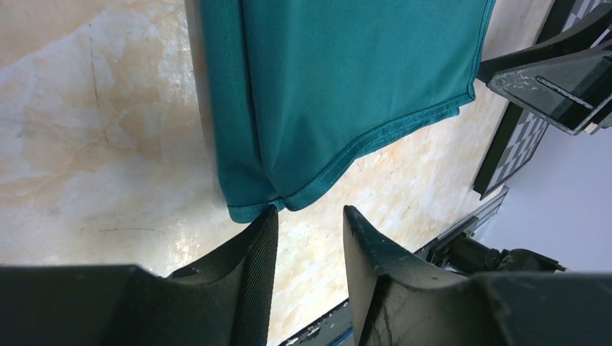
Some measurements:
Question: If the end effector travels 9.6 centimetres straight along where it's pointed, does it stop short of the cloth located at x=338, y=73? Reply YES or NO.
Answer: NO

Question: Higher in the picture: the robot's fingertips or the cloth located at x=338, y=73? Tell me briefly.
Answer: In the picture, the cloth located at x=338, y=73 appears higher than the robot's fingertips.

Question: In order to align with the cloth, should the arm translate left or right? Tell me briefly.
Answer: It's right for the cloth.

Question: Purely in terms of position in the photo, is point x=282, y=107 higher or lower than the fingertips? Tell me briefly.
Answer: In the photo, point x=282, y=107 appears higher than the fingertips.

